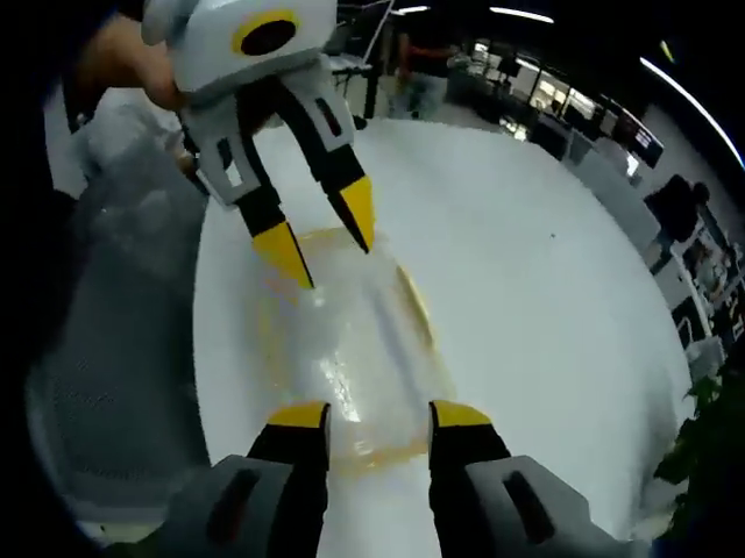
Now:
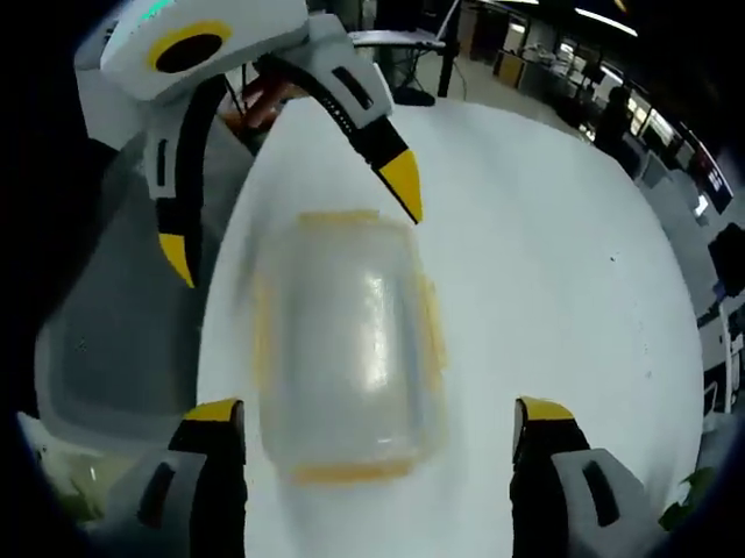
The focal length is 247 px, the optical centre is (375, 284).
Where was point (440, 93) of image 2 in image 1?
[367, 115]
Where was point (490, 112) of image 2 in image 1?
[422, 124]
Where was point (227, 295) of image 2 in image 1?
[216, 329]
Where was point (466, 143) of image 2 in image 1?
[407, 157]
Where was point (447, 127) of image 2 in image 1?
[387, 144]
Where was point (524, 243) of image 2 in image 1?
[477, 234]
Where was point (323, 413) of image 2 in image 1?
[344, 419]
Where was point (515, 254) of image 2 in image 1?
[471, 244]
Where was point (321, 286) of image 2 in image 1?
[310, 302]
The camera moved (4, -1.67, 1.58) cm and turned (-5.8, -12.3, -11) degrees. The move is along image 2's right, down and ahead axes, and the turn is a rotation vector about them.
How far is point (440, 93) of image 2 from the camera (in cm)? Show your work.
In image 1: (367, 115)
Lens distortion: too large to triangulate
Estimated depth ≈ 62.3 cm
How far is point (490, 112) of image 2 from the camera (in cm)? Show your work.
In image 1: (422, 124)
Lens distortion: too large to triangulate
Estimated depth ≈ 46.7 cm
